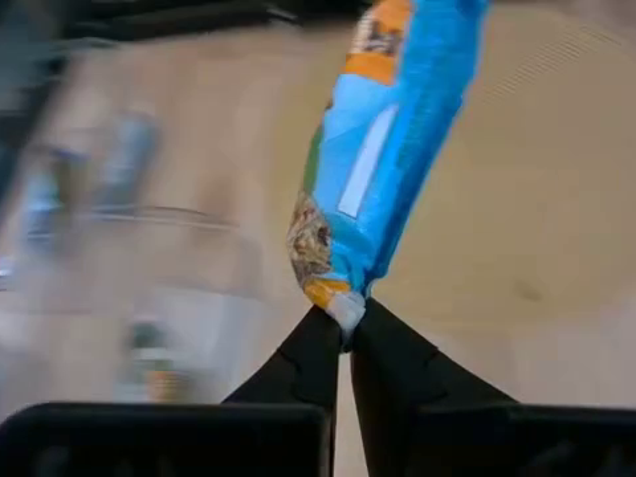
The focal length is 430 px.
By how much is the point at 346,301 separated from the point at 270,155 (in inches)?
13.95

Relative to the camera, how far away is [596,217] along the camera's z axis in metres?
0.34

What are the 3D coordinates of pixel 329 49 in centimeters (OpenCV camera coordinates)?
(1.2, -21.3, 48.6)

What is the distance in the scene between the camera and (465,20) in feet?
0.34

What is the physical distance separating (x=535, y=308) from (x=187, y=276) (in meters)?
0.28

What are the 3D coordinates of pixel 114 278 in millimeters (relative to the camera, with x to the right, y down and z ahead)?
(-191, 38, 387)

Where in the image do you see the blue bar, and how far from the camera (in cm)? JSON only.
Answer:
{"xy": [390, 146], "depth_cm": 10.2}

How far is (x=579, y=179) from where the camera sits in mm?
357

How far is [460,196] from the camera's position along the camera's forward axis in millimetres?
370

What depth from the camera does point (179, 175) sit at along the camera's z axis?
0.44 metres

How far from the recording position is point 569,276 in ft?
1.05

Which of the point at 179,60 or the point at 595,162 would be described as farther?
the point at 179,60

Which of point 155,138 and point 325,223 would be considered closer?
point 325,223

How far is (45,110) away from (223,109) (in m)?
0.26

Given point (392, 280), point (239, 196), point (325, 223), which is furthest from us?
point (239, 196)

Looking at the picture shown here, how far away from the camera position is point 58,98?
542mm

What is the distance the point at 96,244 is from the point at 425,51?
0.40 meters

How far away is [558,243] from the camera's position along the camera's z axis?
1.096 ft
